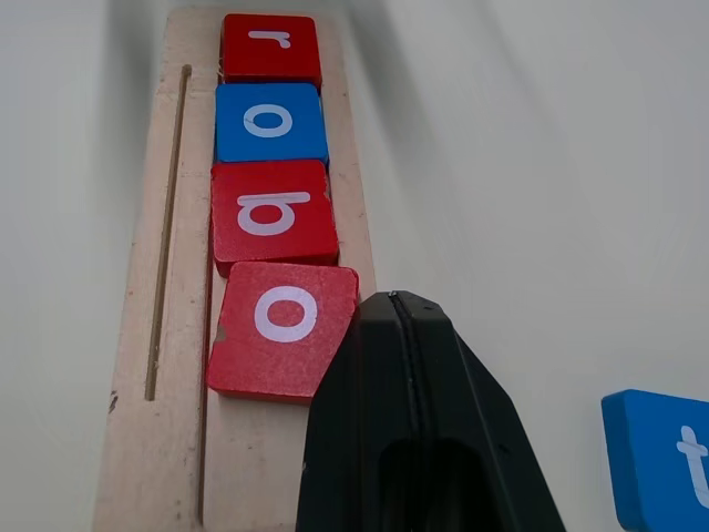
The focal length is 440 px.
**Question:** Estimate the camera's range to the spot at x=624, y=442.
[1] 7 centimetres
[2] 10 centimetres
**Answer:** [2] 10 centimetres

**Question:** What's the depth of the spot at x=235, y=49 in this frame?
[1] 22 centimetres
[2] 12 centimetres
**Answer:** [2] 12 centimetres

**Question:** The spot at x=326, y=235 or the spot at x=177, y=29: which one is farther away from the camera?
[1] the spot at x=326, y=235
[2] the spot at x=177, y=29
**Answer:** [2] the spot at x=177, y=29

